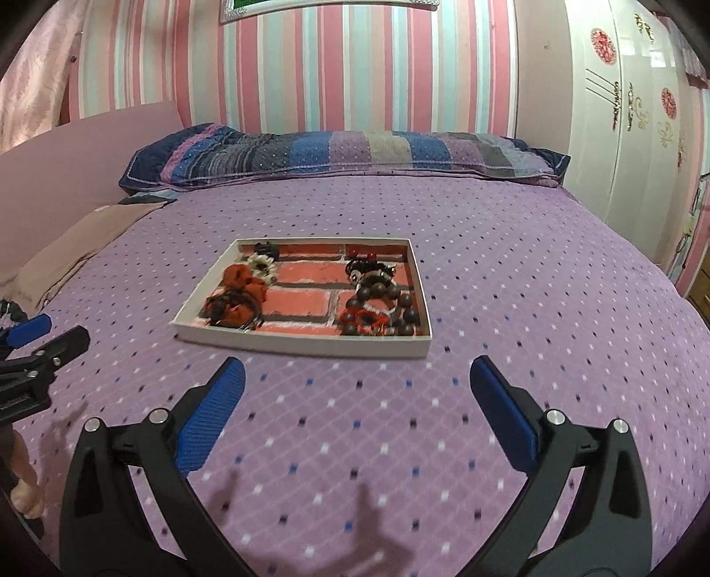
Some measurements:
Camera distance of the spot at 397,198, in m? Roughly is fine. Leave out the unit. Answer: 0.79
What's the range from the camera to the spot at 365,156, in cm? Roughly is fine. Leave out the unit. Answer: 100
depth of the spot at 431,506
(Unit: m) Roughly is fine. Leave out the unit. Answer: 0.16
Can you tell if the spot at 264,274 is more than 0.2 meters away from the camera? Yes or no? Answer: Yes.
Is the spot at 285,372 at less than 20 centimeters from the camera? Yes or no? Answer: No.
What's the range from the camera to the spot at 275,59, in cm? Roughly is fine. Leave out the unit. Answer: 121
